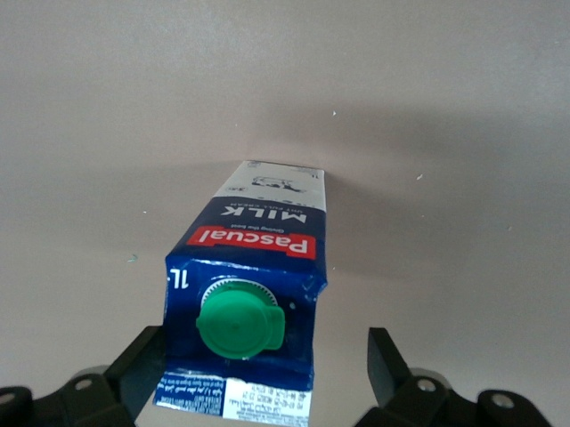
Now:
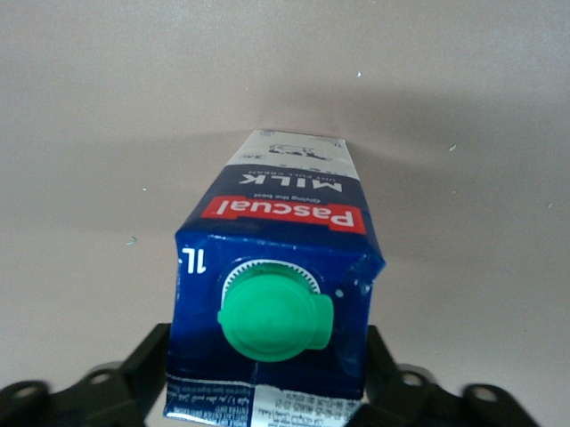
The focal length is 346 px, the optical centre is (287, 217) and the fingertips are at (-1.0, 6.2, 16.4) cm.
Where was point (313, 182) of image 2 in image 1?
[283, 214]
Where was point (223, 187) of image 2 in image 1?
[208, 217]
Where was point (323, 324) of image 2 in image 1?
[277, 329]
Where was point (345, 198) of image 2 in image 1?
[305, 228]
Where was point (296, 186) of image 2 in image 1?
[267, 217]
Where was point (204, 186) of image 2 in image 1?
[199, 209]
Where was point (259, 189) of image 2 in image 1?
[236, 220]
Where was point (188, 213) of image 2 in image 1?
[178, 240]
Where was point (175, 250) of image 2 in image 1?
[164, 270]
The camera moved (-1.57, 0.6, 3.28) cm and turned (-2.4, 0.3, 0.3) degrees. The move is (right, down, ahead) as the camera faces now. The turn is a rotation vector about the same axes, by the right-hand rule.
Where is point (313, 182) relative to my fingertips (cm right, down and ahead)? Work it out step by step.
Same point in image 1: (283, 214)
Lens distortion: small
With the camera's turn undone = (283, 214) rotated by (2.4, -0.3, -0.3) degrees = (281, 200)
Shift in x = 281 − 313 = -32 px
Pixels from centre = 281 − 287 = -6 px
Depth = (focal length × move right − pixels from centre × move ahead) ÷ shift = (346 × (-1.57) − (-6) × 3.28) ÷ (-32) = (-543.22 − (-19.68)) ÷ (-32) = -523.54 ÷ (-32) = 16.4 cm
Right of the camera = (x − centre x) × depth ÷ focal length = (313 − 287) × 16.4 ÷ 346 = 1.2 cm
Down from the camera = (y − centre y) × depth ÷ focal length = (182 − 217) × 16.4 ÷ 346 = -1.7 cm
Offset = (right, down, depth) − fingertips = (1.2, -1.7, 16.4) − (-1.0, 6.2, 16.4) = (2.2, -7.9, 0.0) cm
Between the fingers? no
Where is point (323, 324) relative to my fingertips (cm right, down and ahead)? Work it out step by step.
Same point in image 1: (277, 329)
Lens distortion: small
With the camera's turn undone = (277, 329) rotated by (2.4, -0.3, -0.3) degrees = (276, 313)
Shift in x = 276 − 323 = -47 px
Pixels from centre = 276 − 287 = -11 px
Depth = (focal length × move right − pixels from centre × move ahead) ÷ shift = (346 × (-1.57) − (-11) × 3.28) ÷ (-47) = (-543.22 − (-36.08)) ÷ (-47) = -507.14 ÷ (-47) = 10.8 cm
Right of the camera = (x − centre x) × depth ÷ focal length = (323 − 287) × 10.8 ÷ 346 = 1.1 cm
Down from the camera = (y − centre y) × depth ÷ focal length = (324 − 217) × 10.8 ÷ 346 = 3.3 cm
Offset = (right, down, depth) − fingertips = (1.1, 3.3, 10.8) − (-1.0, 6.2, 16.4) = (2.1, -2.9, -5.6) cm
Between the fingers? no
